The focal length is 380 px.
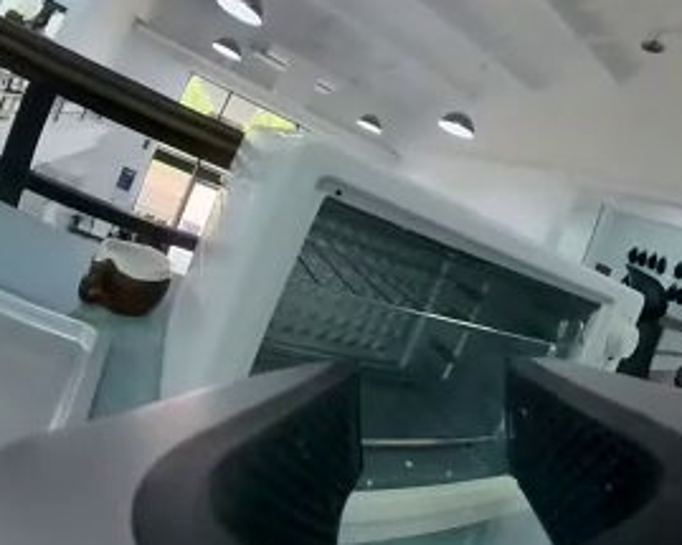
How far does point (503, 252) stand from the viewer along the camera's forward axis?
0.264 meters

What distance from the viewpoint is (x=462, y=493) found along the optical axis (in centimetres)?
35.4

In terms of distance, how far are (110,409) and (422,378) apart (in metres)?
0.396

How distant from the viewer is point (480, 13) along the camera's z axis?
3451 millimetres

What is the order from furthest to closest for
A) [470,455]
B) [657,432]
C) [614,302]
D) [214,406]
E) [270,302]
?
[470,455], [614,302], [270,302], [214,406], [657,432]

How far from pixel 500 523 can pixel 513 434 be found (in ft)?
1.168

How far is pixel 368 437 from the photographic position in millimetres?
402

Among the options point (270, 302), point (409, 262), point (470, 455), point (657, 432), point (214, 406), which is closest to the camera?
point (657, 432)

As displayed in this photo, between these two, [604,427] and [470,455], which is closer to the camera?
[604,427]

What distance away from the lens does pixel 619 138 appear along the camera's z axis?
356.6cm

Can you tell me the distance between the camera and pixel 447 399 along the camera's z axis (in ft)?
1.681

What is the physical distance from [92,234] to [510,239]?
2.187ft

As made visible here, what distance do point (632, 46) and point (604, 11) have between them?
0.587 meters

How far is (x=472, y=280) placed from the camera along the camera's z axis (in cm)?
52.4

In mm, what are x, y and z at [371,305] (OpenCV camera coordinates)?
(41, 47, 547)

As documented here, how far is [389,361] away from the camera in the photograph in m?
0.586

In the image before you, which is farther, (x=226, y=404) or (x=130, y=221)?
(x=130, y=221)

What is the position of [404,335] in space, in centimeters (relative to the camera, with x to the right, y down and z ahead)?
(9.3, 9.7, 58.5)

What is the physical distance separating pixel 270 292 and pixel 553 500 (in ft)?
0.552

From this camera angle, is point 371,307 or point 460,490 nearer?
point 460,490

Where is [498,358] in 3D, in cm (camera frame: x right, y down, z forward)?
(18.8, 11.3, 45.4)

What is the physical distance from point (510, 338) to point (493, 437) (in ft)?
0.395

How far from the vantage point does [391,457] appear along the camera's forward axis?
378mm
